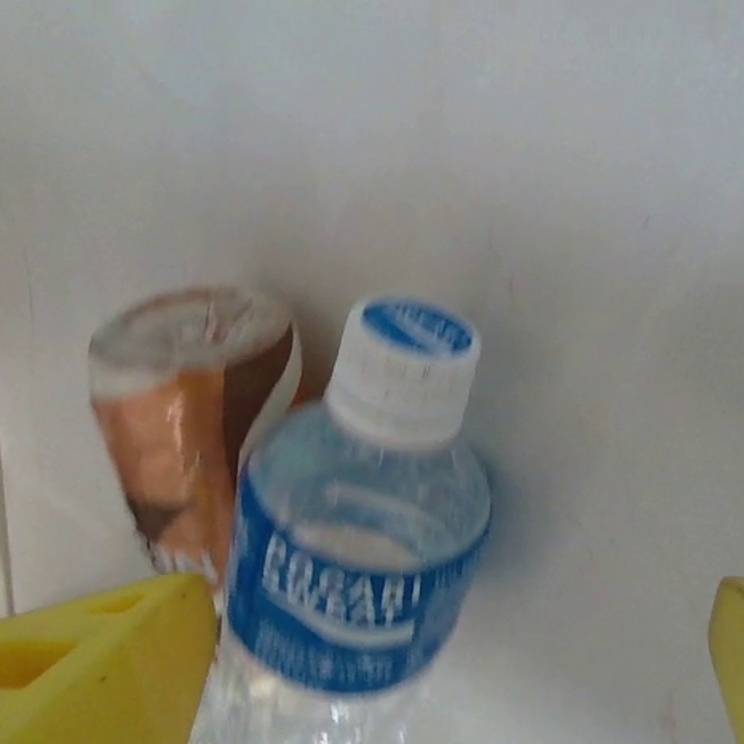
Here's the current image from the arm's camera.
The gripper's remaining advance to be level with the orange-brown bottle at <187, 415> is seventy-three millimetres.
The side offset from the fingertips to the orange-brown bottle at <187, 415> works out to seventy-two millimetres to the left.
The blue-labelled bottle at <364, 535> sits forty-two millimetres from the gripper's fingertips.
